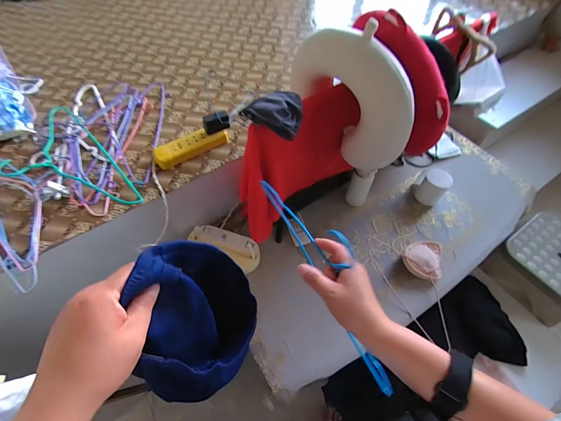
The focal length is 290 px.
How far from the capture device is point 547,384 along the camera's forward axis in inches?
42.00

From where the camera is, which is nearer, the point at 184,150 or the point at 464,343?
the point at 184,150

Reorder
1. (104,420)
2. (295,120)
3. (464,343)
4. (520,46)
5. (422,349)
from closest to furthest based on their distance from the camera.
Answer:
(422,349), (295,120), (464,343), (104,420), (520,46)

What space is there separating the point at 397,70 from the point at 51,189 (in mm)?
812

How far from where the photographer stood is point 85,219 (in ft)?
2.316

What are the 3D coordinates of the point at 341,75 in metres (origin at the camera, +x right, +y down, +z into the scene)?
(0.123, -0.273, 0.595)

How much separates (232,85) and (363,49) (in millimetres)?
569

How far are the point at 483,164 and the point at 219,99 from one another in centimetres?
106.3

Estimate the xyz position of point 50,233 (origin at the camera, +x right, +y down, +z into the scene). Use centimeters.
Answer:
(-54.2, 5.3, 69.5)

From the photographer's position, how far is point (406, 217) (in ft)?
3.300

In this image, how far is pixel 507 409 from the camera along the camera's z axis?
28.0 cm

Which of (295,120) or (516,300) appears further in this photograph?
(516,300)

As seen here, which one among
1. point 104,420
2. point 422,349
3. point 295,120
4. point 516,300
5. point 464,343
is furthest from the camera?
point 104,420

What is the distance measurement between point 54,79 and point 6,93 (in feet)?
0.562

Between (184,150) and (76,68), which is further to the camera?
(76,68)

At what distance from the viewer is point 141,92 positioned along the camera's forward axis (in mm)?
950

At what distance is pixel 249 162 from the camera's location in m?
0.619

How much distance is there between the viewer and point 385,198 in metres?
1.047

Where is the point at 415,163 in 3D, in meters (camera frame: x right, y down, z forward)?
(0.523, -0.182, 1.141)

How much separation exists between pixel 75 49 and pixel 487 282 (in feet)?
5.862

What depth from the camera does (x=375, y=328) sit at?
33.0 centimetres

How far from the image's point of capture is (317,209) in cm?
98.8

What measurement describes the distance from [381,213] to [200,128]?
0.649 meters
